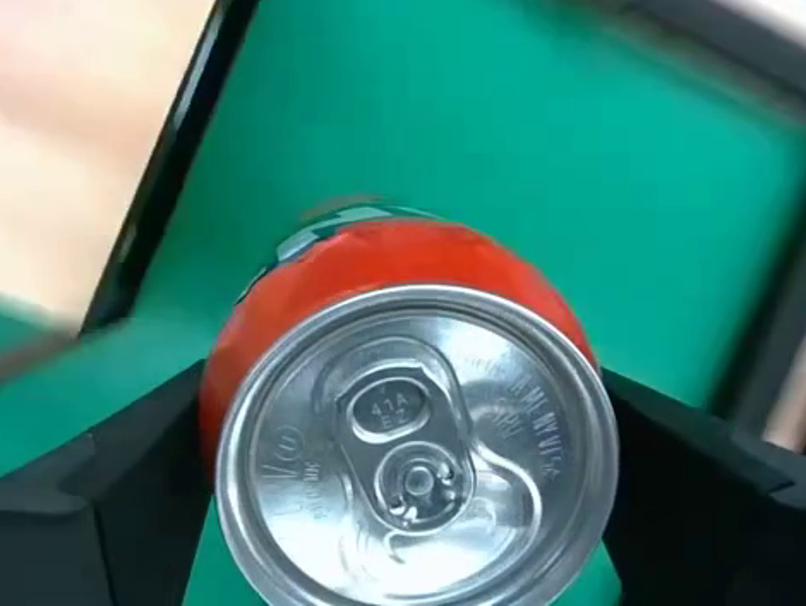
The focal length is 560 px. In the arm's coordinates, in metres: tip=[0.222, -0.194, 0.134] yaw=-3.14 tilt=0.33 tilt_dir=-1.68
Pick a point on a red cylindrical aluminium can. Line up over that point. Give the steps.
Red cylindrical aluminium can: at (398, 392)
Spot straight below the gripper: (405, 391)
Error right in the picture ≈ -0.005 m
Error up in the picture ≈ 0.007 m
Picture right, in the arm's axes = (cos(yaw), sin(yaw)) = (cos(-3.14), sin(-3.14)) = (-1.000, -0.002)
Picture up, in the arm's axes = (-sin(yaw), cos(yaw)) = (0.002, -1.000)
Move = error right · picture right + error up · picture up = -0.005 · (-1.000, -0.002) + 0.007 · (0.002, -1.000) = (0.005, -0.007) m
New position = tip + move = (0.222, -0.194) + (0.005, -0.007) = (0.227, -0.201) m
Length of the move = √(0.005² + (-0.007)²) = 0.009 m
Already lined up (within 0.02 m)? 0.009 < 0.02, so yes
